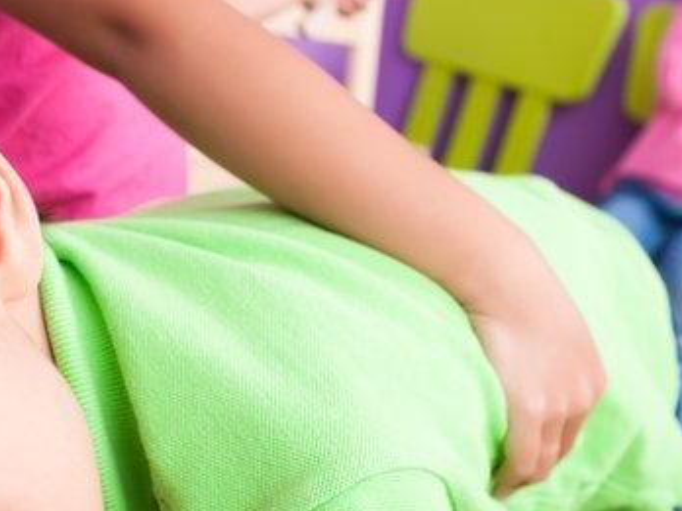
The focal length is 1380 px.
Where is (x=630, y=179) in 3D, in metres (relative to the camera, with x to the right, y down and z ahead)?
(0.44, -0.12, 2.12)

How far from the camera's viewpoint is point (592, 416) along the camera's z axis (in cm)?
74

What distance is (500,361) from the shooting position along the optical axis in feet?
2.11

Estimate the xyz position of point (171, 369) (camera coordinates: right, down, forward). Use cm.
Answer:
(-7, 4, 53)

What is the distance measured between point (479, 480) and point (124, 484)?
148 millimetres

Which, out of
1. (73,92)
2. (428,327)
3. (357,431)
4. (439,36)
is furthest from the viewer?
(439,36)

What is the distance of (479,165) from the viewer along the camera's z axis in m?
2.35

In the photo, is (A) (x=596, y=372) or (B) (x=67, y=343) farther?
(A) (x=596, y=372)

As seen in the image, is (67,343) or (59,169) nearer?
(67,343)

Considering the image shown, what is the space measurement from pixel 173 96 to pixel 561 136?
1.77 metres

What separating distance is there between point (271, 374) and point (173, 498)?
6 centimetres

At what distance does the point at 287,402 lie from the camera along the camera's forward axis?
52 cm

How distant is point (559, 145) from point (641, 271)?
151cm

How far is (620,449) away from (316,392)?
272 mm

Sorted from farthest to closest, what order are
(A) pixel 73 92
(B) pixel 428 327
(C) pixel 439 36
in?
(C) pixel 439 36 → (A) pixel 73 92 → (B) pixel 428 327

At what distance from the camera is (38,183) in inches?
34.1

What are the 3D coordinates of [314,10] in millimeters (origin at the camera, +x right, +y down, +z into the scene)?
(-23, -215, 1203)

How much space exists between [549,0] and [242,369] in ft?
5.59

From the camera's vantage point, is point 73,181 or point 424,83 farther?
point 424,83

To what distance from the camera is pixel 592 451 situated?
741 millimetres

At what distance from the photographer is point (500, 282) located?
26.0 inches

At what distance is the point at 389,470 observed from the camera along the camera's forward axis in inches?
19.8

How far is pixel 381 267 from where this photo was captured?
0.64 meters
